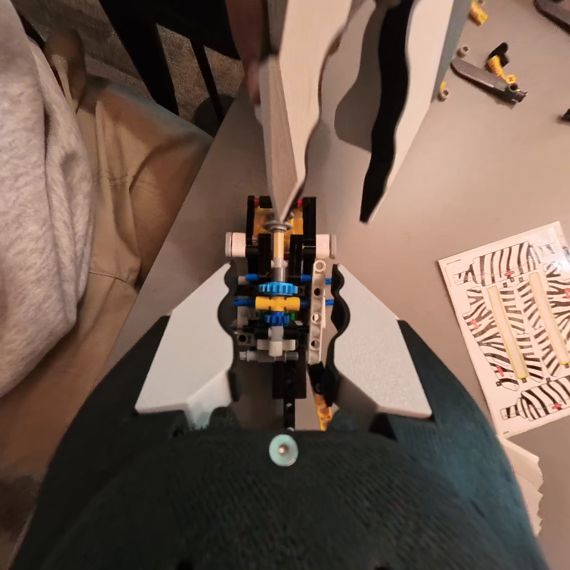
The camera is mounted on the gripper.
Quick one: depth of the lego assembly at (x=279, y=308)? Answer: ~13.1 centimeters
What's the depth of the spot at pixel (x=145, y=264) in this frame? Answer: ~23.8 centimeters
Let me know the depth of the spot at pixel (x=525, y=311). Answer: ~18.9 centimeters
From where this photo was taken, how far away is the spot at pixel (x=454, y=462)? Answer: ~5.2 centimeters
The spot at pixel (x=65, y=304) further away than the spot at pixel (x=67, y=335)? Answer: No
